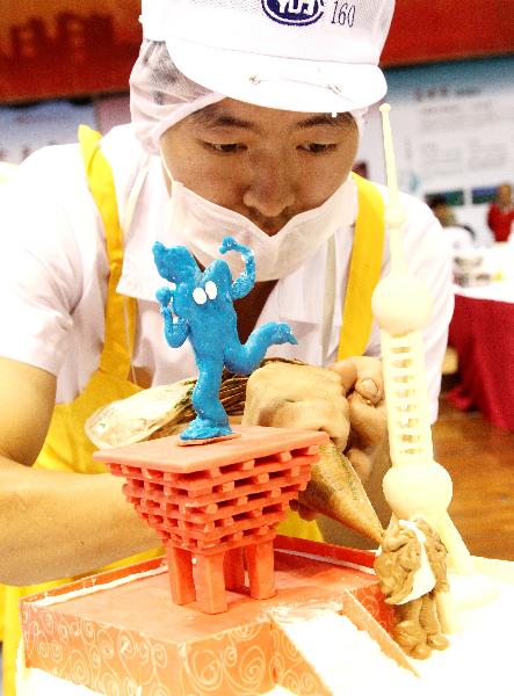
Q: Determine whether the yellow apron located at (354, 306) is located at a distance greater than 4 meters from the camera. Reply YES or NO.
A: NO
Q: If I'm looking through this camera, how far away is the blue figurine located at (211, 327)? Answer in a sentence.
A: The distance from the camera to the blue figurine located at (211, 327) is 1.02 meters.
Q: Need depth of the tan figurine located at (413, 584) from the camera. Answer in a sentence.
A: The camera sees the tan figurine located at (413, 584) at a depth of 1.01 meters.
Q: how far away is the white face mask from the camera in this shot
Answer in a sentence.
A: Measured from the camera, the white face mask is 1.33 meters away.
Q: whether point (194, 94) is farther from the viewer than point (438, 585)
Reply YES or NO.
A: YES
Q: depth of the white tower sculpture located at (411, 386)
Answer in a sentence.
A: The z-distance from the camera to the white tower sculpture located at (411, 386) is 1.05 meters.
